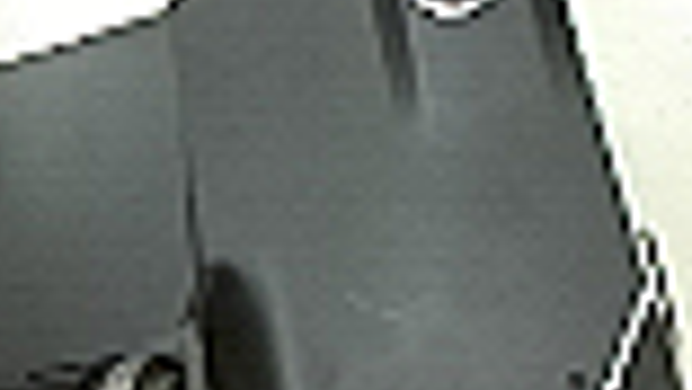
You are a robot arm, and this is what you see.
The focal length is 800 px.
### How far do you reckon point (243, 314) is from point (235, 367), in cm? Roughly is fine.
~3 centimeters

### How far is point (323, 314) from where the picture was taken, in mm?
Point (323, 314) sits about 427 millimeters away.

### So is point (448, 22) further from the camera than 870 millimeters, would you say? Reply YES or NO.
NO.

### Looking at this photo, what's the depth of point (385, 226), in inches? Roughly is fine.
17 inches, roughly.

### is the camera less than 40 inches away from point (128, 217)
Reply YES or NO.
YES.

